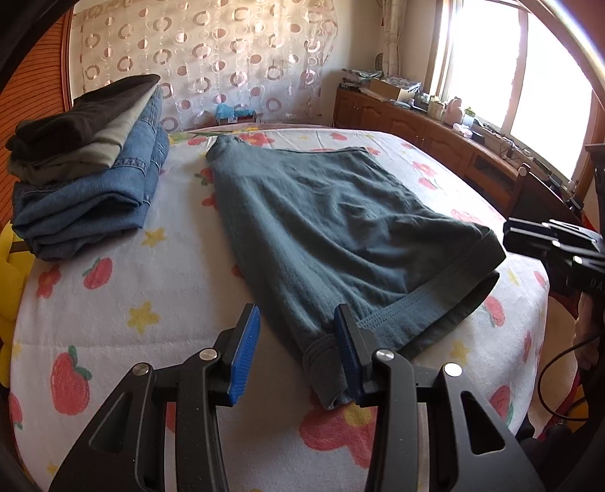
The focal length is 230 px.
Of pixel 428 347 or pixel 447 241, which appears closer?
pixel 428 347

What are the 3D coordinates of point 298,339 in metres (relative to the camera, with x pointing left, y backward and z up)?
(-0.001, -0.119, -0.043)

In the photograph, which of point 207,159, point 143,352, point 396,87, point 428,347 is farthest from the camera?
point 396,87

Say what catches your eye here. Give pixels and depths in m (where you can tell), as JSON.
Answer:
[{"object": "flowered bed sheet", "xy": [132, 284], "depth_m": 0.148}, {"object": "yellow plush toy", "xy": [7, 273]}]

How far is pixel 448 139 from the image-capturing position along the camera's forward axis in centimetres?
110.9

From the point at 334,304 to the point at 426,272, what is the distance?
78 millimetres

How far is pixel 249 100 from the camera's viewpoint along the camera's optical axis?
5.734 feet

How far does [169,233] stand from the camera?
18.9 cm

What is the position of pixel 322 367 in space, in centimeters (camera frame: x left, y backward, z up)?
(-1.3, -10.6, -5.4)

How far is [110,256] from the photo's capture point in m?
0.163

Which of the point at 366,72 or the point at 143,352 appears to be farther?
the point at 366,72

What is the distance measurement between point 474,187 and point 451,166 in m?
0.199

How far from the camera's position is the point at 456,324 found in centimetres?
14.4

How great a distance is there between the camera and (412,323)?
12.7 cm

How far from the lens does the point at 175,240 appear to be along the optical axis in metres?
0.184

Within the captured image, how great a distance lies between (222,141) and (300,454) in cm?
34.6

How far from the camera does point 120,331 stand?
0.121 meters

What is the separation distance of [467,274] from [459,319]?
0.036 meters
